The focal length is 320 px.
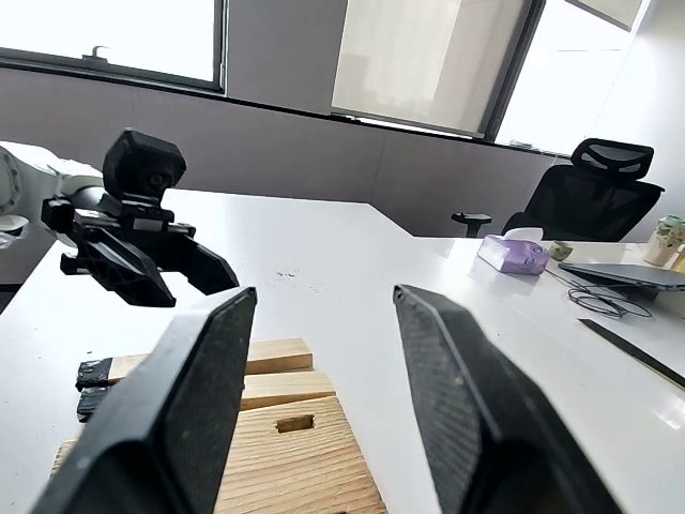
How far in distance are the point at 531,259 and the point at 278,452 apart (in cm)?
70.1

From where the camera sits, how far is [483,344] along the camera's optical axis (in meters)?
0.07

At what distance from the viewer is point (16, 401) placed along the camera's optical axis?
0.29m

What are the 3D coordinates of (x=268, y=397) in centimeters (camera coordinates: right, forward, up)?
(-6.7, 31.3, -11.8)

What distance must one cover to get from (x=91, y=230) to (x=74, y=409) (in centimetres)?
19.7

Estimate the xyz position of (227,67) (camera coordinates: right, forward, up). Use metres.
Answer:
(-0.391, 1.160, 0.739)

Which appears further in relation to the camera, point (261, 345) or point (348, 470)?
point (261, 345)

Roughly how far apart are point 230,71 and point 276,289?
104.0cm

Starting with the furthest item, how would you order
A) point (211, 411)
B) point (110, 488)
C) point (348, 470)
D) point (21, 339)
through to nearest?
point (21, 339), point (348, 470), point (211, 411), point (110, 488)

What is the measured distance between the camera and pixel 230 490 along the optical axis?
234 millimetres

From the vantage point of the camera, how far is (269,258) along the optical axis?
23.87 inches

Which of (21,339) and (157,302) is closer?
(157,302)

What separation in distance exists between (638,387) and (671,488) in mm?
173

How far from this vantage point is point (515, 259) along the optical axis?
730 mm

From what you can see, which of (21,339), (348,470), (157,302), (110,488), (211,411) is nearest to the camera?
(110,488)

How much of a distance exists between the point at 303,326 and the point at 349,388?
118 mm

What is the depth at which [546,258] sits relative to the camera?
74.4 cm

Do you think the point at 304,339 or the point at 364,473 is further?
the point at 304,339

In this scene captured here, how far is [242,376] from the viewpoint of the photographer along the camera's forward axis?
0.296 feet

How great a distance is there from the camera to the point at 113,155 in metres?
0.22

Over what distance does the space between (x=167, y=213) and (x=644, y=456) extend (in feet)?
1.73

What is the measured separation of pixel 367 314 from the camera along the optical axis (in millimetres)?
501

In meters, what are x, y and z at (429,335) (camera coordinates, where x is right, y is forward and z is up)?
(0.022, 0.076, -0.014)
